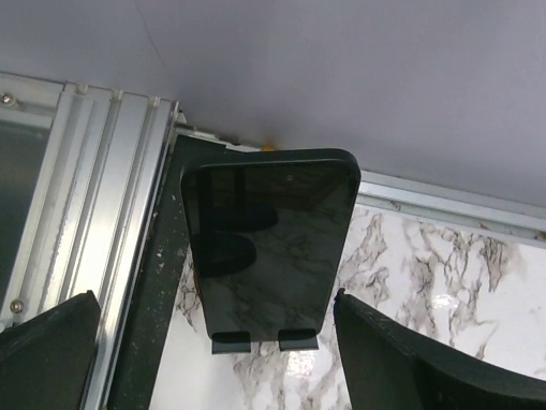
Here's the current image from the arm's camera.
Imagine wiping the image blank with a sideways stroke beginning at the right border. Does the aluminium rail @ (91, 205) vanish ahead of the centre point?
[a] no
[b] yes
a
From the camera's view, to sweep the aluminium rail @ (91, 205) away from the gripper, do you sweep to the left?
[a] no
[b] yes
b
